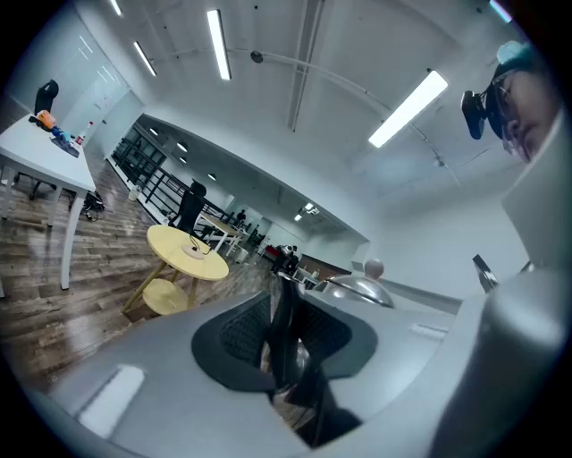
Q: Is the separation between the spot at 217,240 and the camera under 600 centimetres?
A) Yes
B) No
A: A
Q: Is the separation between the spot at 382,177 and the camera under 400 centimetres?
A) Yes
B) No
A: A
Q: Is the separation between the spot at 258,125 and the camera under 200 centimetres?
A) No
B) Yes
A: A
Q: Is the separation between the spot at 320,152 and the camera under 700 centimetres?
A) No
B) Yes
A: B
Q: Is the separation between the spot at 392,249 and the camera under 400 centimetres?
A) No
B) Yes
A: B
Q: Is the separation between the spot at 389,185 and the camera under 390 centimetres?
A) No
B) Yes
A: B
